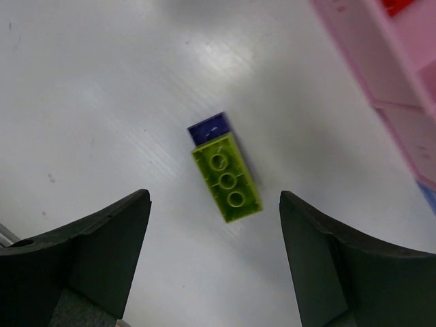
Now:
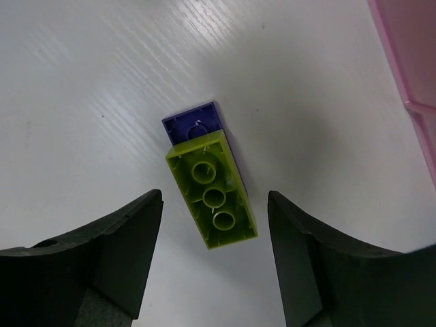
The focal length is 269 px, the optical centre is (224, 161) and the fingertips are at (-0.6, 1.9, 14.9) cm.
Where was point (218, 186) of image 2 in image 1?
[229, 172]
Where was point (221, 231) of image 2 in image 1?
[235, 208]
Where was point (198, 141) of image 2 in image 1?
[213, 140]
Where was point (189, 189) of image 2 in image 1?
[209, 176]
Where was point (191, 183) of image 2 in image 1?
[210, 172]
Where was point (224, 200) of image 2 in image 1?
[235, 183]
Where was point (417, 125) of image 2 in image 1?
[381, 117]
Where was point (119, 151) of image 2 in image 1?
[157, 155]
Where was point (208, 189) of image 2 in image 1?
[223, 175]
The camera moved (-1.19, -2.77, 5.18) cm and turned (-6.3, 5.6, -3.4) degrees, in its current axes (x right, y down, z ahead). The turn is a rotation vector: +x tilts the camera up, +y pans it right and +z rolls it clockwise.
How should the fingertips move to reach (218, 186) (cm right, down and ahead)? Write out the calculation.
Match in image 1: (229, 172)
Lens distortion: small
With the camera's turn undone = (229, 172) rotated by (6.3, -5.6, 3.4) degrees = (203, 142)
Parallax in y = 142 − 186 = -44 px
Pixels from centre = 142 − 161 = -19 px
Depth = (focal length × move down − pixels from centre × move ahead) ÷ parallax = (269 × (-2.77) − (-19) × 5.18) ÷ (-44) = (-745.13 − (-98.42)) ÷ (-44) = -646.71 ÷ (-44) = 14.7 cm
Right of the camera = (x − centre x) × depth ÷ focal length = (218 − 224) × 14.7 ÷ 269 = -0.3 cm
Down from the camera = (y − centre y) × depth ÷ focal length = (186 − 161) × 14.7 ÷ 269 = 1.4 cm
Offset = (right, down, depth) − fingertips = (-0.3, 1.4, 14.7) − (-0.6, 1.9, 14.9) = (0.3, -0.5, -0.2) cm
Would closing now pinch that exact spot? yes
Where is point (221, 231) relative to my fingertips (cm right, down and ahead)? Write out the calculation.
Match in image 1: (235, 208)
Lens distortion: small
With the camera's turn undone = (235, 208) rotated by (6.3, -5.6, 3.4) degrees = (207, 178)
Parallax in y = 178 − 231 = -53 px
Pixels from centre = 178 − 161 = 17 px
Depth = (focal length × move down − pixels from centre × move ahead) ÷ parallax = (269 × (-2.77) − 17 × 5.18) ÷ (-53) = (-745.13 − 88.06) ÷ (-53) = -833.19 ÷ (-53) = 15.7 cm
Right of the camera = (x − centre x) × depth ÷ focal length = (221 − 224) × 15.7 ÷ 269 = -0.2 cm
Down from the camera = (y − centre y) × depth ÷ focal length = (231 − 161) × 15.7 ÷ 269 = 4.1 cm
Offset = (right, down, depth) − fingertips = (-0.2, 4.1, 15.7) − (-0.6, 1.9, 14.9) = (0.4, 2.2, 0.8) cm
Would closing now pinch that exact spot? no
